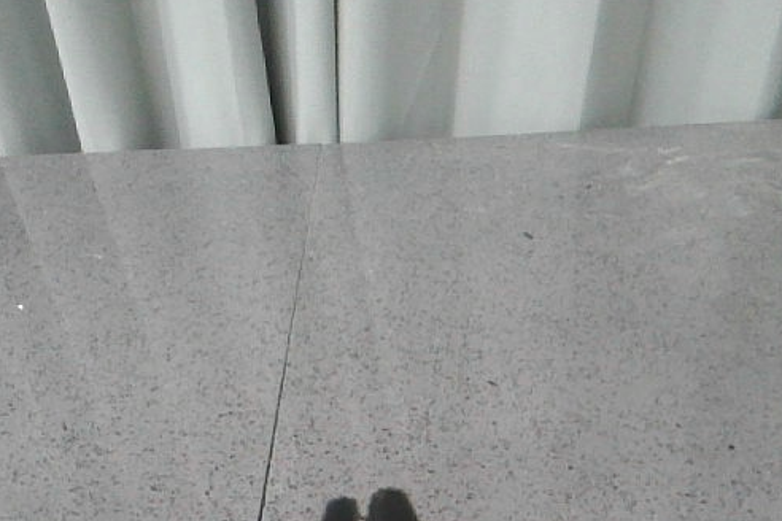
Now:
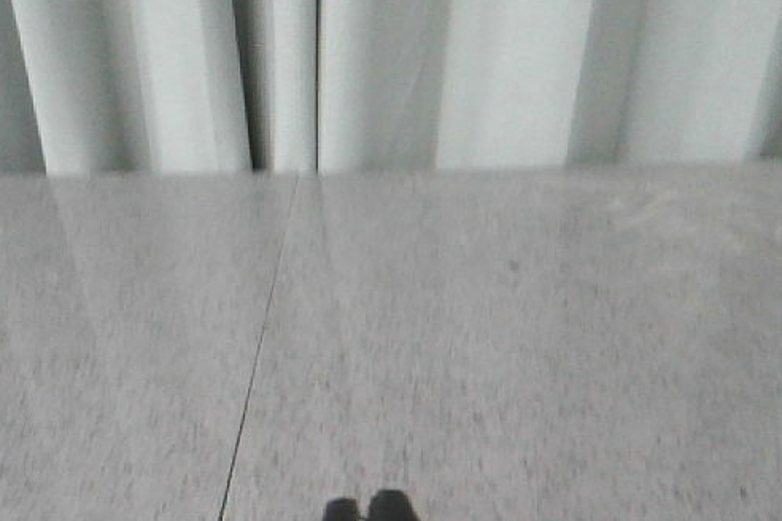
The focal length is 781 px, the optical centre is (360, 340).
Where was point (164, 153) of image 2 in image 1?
[193, 130]
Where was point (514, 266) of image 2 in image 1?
[528, 235]
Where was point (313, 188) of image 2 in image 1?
[336, 160]
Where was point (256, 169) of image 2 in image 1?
[281, 143]
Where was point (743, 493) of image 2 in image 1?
[732, 447]
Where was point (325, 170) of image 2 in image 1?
[346, 143]
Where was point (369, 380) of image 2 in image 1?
[394, 349]
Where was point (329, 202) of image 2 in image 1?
[352, 175]
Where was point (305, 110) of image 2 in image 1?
[327, 84]
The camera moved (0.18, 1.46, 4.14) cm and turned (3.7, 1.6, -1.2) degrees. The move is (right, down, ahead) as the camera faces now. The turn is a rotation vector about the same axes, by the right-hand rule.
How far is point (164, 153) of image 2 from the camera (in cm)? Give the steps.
Same point in image 1: (193, 130)
Lens distortion: small
Corrected for the turn = (193, 130) rotated by (-3.7, -1.6, 1.2) degrees = (177, 178)
Parallax in y = 178 - 153 = 25 px
Pixels from centre = 178 - 340 = -162 px
Depth = (focal length * move down - pixels from centre * move ahead) / parallax = (781 * 1.46 - (-162) * 4.14) / 25 = (1140.26 - (-670.68)) / 25 = 1810.94 / 25 = 72.4 cm
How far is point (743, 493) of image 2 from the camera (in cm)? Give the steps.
Same point in image 1: (732, 447)
Lens distortion: small
Corrected for the turn = (732, 447) rotated by (-3.7, -1.6, 1.2) degrees = (707, 505)
Parallax in x = 707 - 743 = -36 px
Pixels from centre = 707 - 360 = 347 px
Depth = (focal length * move right - pixels from centre * move ahead) / parallax = (781 * 0.18 - 347 * 4.14) / (-36) = (140.58 - 1436.58) / (-36) = -1296 / (-36) = 36.0 cm
